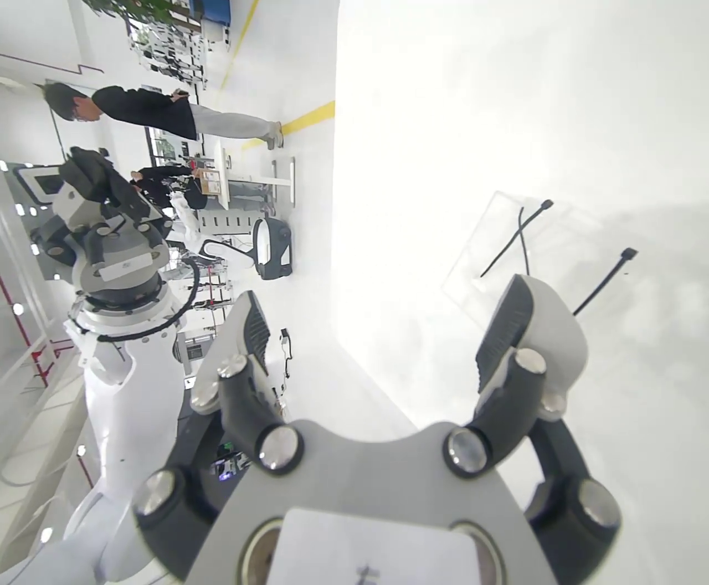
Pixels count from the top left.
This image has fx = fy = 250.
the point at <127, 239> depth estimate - 23 cm.
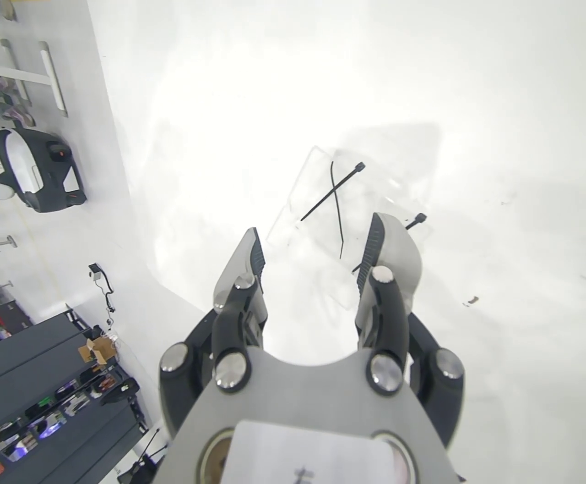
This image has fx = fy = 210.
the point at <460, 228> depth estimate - 15 cm.
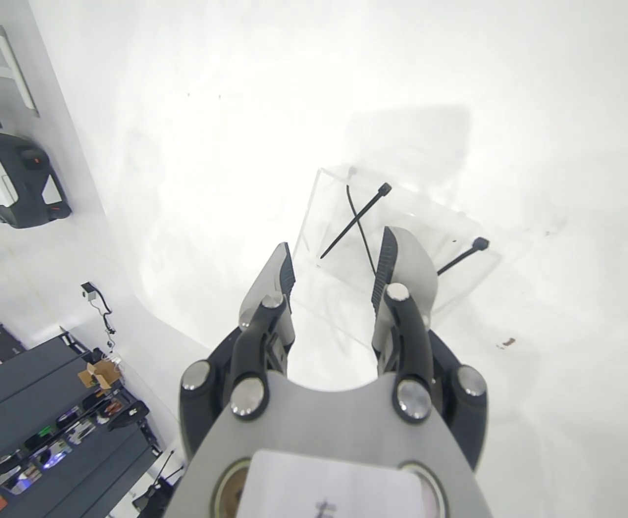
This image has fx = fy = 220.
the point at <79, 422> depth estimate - 357 cm.
